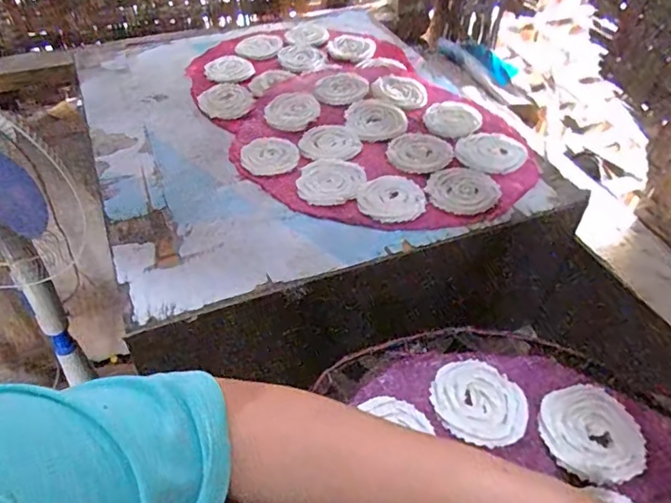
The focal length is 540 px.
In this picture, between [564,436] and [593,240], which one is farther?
[593,240]

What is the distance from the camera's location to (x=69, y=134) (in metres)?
1.031

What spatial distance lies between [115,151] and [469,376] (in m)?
0.490

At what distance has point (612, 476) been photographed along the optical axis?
0.445m

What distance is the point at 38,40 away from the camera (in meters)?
1.065

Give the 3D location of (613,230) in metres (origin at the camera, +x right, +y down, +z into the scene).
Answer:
(0.393, -0.032, 0.814)

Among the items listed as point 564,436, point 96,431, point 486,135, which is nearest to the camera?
point 96,431

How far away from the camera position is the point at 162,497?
0.954 feet

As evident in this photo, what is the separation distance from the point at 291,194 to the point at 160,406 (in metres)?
0.357

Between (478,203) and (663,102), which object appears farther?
(663,102)

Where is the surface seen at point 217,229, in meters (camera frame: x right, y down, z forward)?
(-0.130, -0.025, 0.576)

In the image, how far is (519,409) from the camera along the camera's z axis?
47.6 cm

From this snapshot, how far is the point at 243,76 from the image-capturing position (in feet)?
2.647

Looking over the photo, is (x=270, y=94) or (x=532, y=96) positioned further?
(x=532, y=96)

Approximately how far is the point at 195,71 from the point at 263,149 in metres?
0.241

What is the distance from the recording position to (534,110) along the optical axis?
3.349ft

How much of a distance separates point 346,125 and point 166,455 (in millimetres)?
514

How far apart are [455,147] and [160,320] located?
0.413m

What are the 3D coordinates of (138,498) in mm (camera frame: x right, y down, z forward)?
(-103, 128, 280)

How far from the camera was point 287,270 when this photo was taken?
540 millimetres

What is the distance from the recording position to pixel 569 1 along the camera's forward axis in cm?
120.1

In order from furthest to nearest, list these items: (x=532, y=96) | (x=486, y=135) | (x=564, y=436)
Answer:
(x=532, y=96) → (x=486, y=135) → (x=564, y=436)

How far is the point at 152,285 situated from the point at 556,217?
444 millimetres
